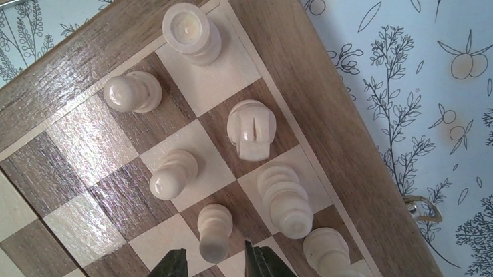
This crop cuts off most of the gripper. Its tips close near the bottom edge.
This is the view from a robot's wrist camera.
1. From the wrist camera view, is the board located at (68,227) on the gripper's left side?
yes
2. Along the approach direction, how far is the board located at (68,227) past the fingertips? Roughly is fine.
3 centimetres
